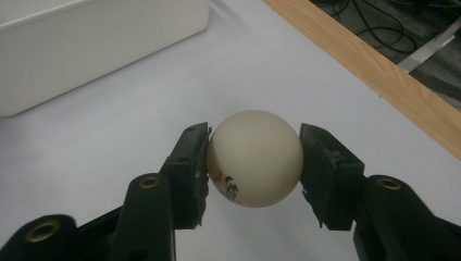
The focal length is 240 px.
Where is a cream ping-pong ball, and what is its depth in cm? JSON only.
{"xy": [256, 160], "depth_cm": 8.2}
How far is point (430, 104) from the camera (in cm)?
32.8
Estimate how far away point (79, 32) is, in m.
0.21
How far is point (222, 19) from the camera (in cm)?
34.4
